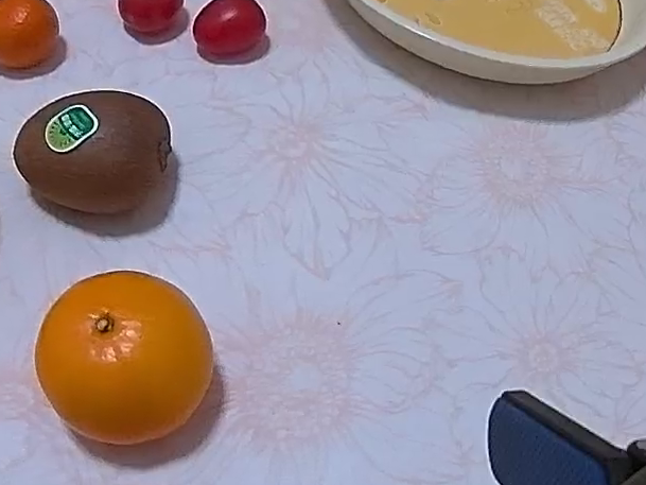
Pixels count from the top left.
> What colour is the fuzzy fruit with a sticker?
The fruit is brown.
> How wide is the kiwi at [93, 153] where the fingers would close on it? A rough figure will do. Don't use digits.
six centimetres
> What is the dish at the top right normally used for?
It is normally used for holding or serving food.
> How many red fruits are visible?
Two.
